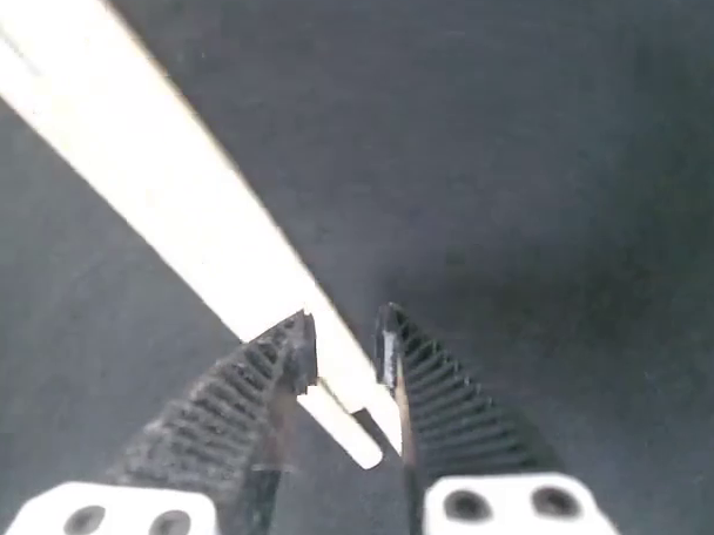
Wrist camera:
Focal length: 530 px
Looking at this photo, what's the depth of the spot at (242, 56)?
Close to 135 mm.
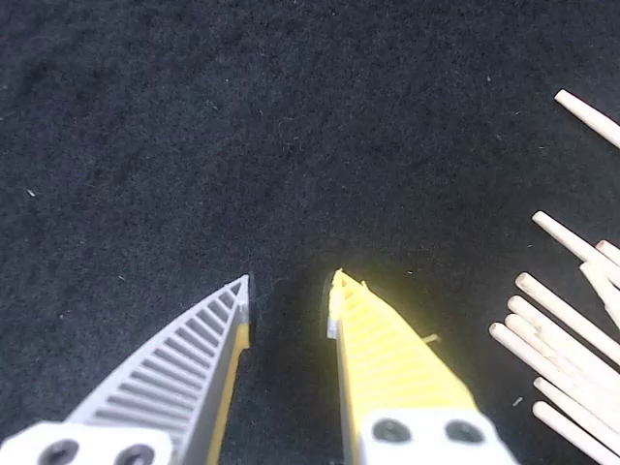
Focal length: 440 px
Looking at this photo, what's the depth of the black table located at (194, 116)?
Close to 153 mm.
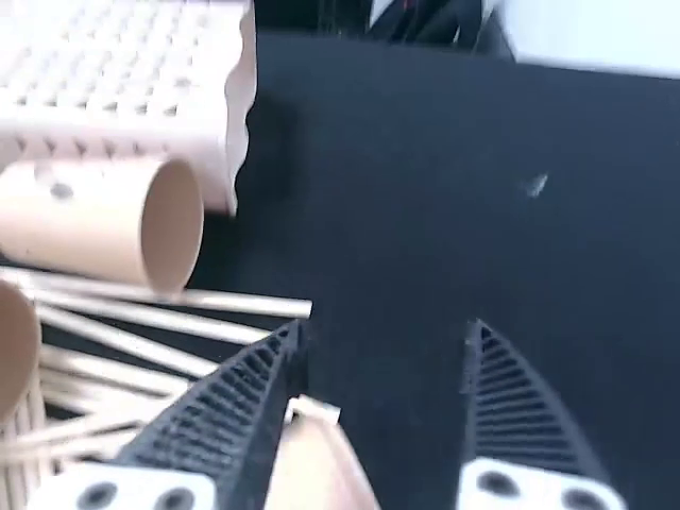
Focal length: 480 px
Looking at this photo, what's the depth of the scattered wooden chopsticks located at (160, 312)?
Close to 257 mm.
